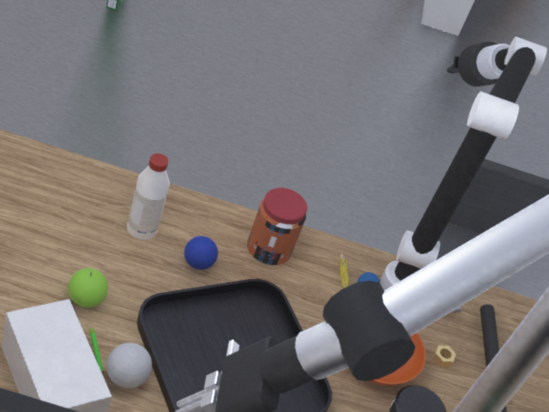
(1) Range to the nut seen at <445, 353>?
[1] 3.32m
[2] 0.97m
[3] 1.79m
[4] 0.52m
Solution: 3
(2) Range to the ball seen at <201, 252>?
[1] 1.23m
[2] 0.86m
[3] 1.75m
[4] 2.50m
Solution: 3
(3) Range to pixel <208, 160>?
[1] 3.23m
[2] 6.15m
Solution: 1
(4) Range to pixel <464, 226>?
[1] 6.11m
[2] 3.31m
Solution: 2
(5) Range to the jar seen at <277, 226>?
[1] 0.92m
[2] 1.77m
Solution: 2
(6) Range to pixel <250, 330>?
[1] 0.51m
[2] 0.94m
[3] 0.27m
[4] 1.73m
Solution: 4
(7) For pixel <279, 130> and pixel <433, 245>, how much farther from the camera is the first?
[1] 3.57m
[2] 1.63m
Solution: 2
